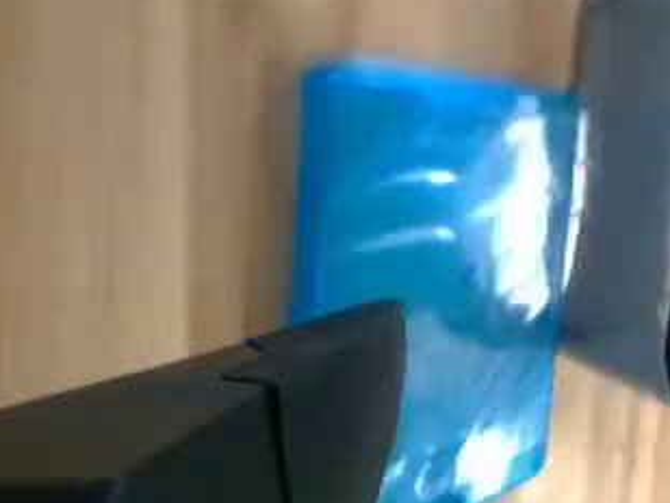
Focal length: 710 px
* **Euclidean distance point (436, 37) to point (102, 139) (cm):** 12
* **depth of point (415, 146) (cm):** 23
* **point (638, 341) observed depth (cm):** 28
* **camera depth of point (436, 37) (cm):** 24
